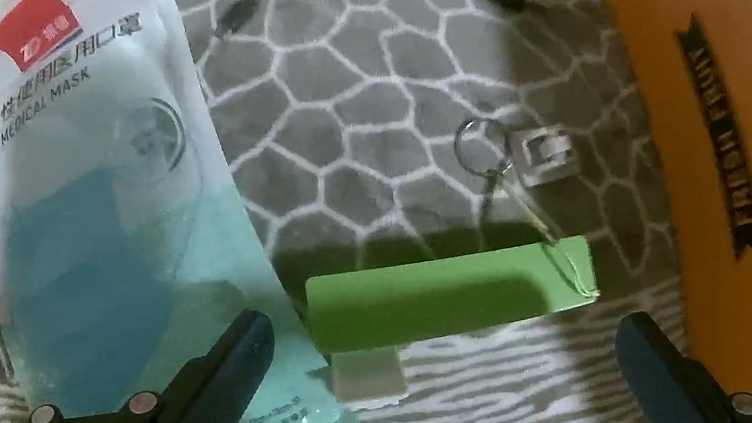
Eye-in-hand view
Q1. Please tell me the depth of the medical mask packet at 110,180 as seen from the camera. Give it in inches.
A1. Close to 4.5in.

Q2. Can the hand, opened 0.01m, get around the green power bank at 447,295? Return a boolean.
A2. False

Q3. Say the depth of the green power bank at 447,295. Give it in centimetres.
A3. Depth: 12.3cm.

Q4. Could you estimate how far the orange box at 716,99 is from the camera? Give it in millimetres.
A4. Maybe 127mm.

